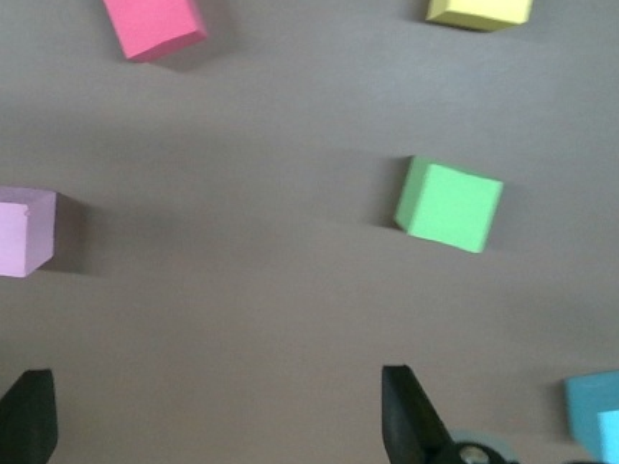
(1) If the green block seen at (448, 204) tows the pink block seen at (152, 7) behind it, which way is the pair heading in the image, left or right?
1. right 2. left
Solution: 1
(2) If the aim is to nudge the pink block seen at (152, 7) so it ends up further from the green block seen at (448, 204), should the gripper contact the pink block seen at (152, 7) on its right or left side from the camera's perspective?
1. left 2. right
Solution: 2
